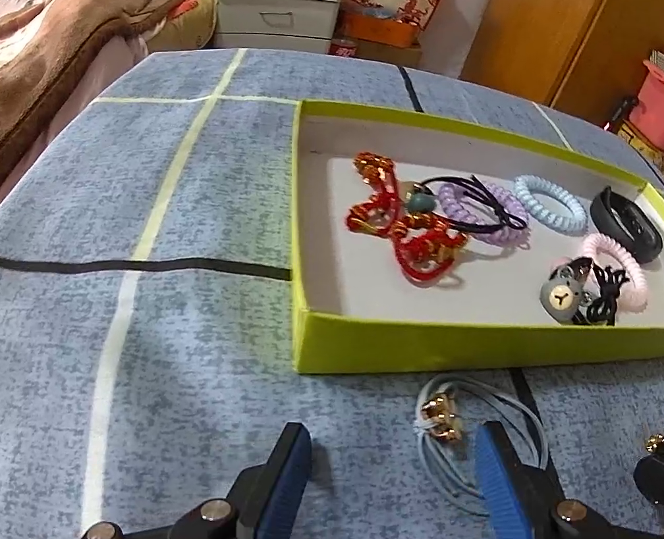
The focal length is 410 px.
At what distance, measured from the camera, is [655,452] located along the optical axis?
0.121 m

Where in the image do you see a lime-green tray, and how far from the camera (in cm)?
(464, 343), 12.6 cm

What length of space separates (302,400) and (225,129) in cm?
18.0

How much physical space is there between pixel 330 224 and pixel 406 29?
59.37 inches

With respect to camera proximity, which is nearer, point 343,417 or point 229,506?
point 229,506

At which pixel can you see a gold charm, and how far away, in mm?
[442,418], 123 mm

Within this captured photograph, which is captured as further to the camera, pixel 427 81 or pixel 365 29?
pixel 365 29

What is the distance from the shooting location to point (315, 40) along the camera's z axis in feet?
3.876

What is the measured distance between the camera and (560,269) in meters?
0.171

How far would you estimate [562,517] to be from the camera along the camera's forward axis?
61 mm

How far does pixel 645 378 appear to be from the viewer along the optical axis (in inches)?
6.10

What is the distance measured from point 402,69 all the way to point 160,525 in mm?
404

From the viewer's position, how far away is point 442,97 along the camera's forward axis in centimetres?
33.0

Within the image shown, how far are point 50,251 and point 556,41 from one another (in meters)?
1.237

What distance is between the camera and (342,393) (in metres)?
0.132

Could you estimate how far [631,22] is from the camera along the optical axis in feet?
2.327

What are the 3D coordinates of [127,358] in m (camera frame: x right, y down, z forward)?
(-0.073, 0.028, 0.128)

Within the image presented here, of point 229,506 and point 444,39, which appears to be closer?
point 229,506

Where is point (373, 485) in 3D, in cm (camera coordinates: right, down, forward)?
(1.1, 6.7, 11.3)
